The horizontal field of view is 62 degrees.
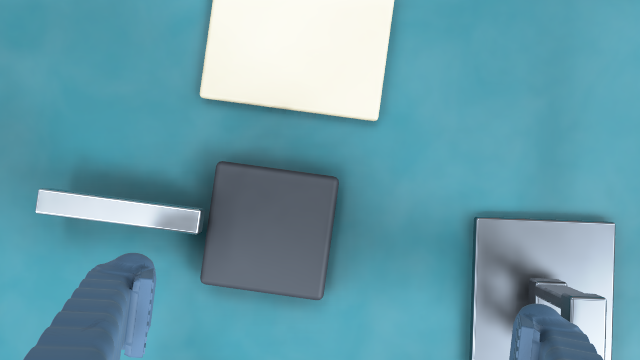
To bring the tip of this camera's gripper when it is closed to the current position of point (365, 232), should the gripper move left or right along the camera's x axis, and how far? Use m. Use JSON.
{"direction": "right", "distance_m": 0.024}

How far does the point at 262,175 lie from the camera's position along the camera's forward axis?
34.1cm

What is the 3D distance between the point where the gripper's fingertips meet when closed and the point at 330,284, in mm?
64

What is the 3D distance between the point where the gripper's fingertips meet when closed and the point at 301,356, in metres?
0.077

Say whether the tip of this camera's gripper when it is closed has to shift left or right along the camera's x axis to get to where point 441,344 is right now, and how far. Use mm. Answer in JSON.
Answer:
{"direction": "right", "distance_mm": 74}

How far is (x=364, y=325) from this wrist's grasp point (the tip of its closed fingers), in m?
0.070

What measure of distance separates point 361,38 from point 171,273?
0.659ft

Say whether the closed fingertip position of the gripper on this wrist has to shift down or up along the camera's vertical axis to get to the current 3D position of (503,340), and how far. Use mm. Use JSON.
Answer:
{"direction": "down", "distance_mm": 26}

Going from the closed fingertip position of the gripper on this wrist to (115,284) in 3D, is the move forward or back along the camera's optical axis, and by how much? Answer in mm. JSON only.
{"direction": "back", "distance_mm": 50}

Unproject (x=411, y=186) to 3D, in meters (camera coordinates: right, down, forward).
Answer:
(0.061, 0.004, 0.357)

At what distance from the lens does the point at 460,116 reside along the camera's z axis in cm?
35.7

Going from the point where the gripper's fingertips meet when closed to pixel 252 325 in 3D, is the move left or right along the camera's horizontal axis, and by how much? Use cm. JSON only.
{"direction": "left", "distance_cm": 5.1}

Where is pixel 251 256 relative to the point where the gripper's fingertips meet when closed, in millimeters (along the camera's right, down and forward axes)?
(-49, -29, 47)

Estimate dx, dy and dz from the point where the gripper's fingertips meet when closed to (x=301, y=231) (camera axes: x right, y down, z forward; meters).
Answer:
(-0.018, -0.044, 0.047)

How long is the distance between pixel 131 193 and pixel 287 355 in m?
0.150

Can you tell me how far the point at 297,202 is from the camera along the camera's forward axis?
1.116 feet

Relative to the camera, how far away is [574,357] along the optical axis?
8.46 inches

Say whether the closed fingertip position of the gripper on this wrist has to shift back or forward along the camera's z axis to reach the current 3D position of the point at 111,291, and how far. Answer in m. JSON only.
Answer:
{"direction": "back", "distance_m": 0.065}

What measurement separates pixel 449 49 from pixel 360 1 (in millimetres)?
67

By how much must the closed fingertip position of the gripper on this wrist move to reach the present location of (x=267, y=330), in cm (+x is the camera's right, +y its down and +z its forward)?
(-4.1, 2.3, 6.4)
